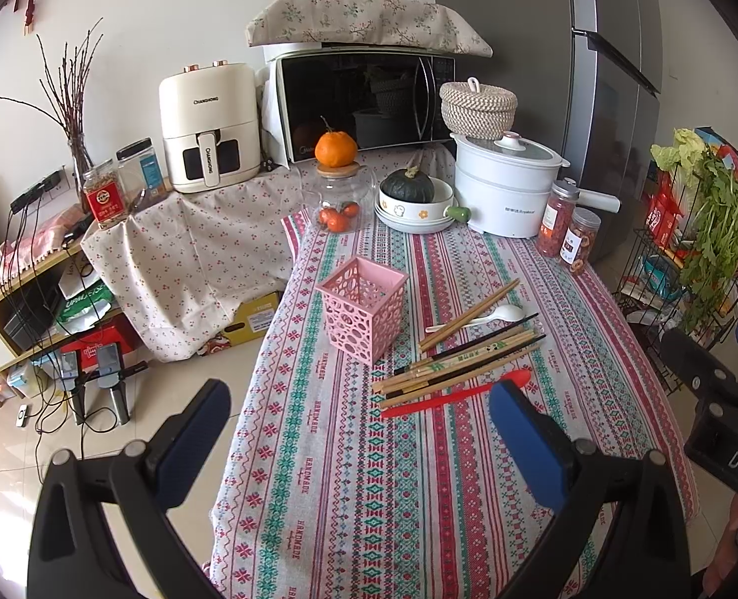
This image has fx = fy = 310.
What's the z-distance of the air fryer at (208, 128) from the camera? approx. 0.500 m
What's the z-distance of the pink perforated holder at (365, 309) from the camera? approx. 0.302 m
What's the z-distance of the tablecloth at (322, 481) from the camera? approx. 0.259 m
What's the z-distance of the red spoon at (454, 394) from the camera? approx. 0.327 m
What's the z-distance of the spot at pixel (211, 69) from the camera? approx. 0.432 m
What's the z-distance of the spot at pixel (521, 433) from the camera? approx. 0.085 m
